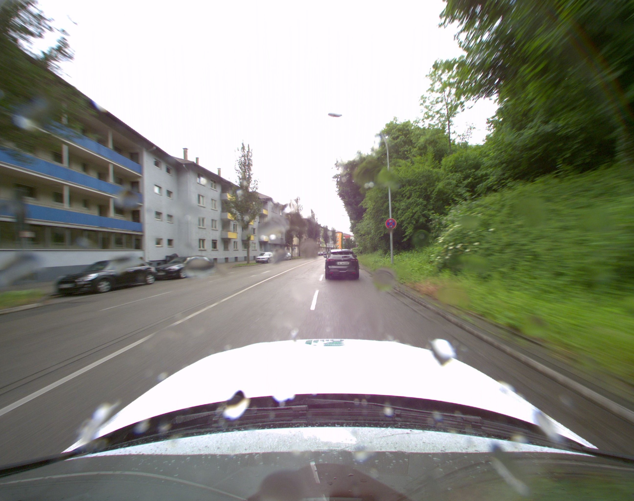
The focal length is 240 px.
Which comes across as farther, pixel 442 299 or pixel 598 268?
pixel 442 299

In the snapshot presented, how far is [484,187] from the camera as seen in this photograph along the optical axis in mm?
16925

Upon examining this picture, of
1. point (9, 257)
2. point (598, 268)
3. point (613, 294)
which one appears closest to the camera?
point (613, 294)

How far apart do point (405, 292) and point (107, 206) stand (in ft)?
78.6

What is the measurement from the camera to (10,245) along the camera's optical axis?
12984 mm

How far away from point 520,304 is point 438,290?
2460mm

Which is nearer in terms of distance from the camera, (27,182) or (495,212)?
(495,212)

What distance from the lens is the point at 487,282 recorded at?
663 cm

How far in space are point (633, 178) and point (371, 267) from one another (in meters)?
12.7

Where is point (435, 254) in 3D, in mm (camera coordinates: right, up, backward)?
(4425, -187, -9195)

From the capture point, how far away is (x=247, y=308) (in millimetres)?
6495

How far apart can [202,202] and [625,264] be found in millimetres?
33342

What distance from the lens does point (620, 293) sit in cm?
384

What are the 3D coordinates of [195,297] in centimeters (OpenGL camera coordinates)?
(-437, -165, -825)

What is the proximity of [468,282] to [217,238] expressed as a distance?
32.0 m

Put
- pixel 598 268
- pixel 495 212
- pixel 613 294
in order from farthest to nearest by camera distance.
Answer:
pixel 495 212, pixel 598 268, pixel 613 294

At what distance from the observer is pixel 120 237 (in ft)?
69.0

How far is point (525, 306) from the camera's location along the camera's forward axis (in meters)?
4.31

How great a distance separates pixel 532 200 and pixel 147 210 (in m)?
27.6

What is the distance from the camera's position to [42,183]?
14389 millimetres

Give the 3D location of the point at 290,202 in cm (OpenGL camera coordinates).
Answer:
(-662, 989, -5125)

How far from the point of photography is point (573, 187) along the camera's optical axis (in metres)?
7.63

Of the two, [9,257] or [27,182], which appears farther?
[27,182]
